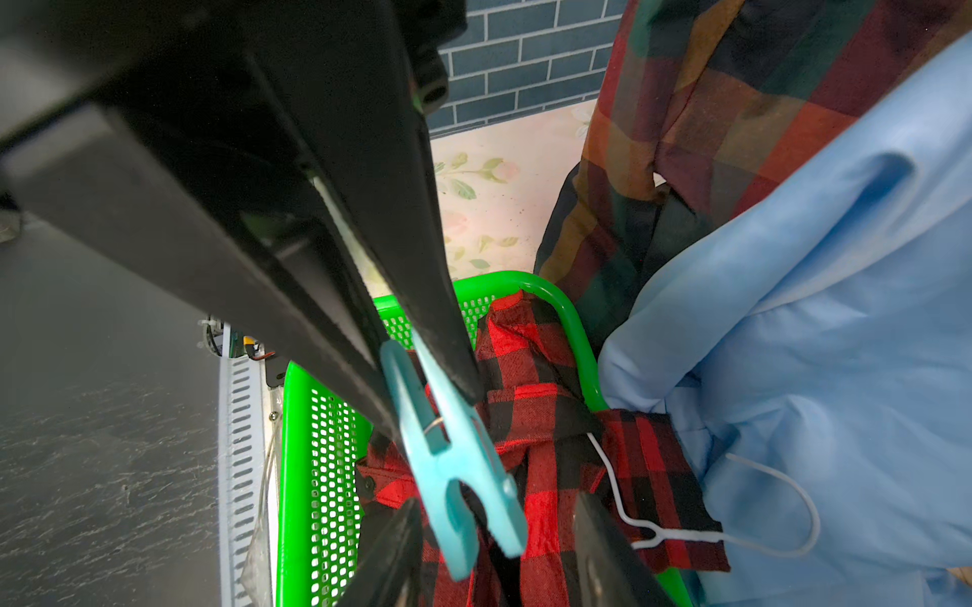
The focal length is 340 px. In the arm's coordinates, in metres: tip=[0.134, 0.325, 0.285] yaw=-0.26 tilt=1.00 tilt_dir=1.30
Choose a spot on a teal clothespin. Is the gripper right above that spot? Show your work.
Teal clothespin: at (437, 469)
Spot straight below the gripper: (492, 507)
Error right in the image ≈ -0.013 m
Error up in the image ≈ 0.006 m
Image right, in the arm's axes = (cos(yaw), sin(yaw)) = (cos(-0.26), sin(-0.26)) = (0.966, -0.257)
Image up, in the arm's axes = (-sin(yaw), cos(yaw)) = (0.257, 0.966)
Move = error right × image right + error up × image up = -0.013 × (0.966, -0.257) + 0.006 × (0.257, 0.966) = (-0.011, 0.009) m
Goal = tip + move = (0.134, 0.325) + (-0.011, 0.009) = (0.123, 0.334) m
Length of the move = √((-0.011)² + 0.009²) = 0.014 m
Lined up (within 0.02 m)? 0.014 < 0.02, so yes
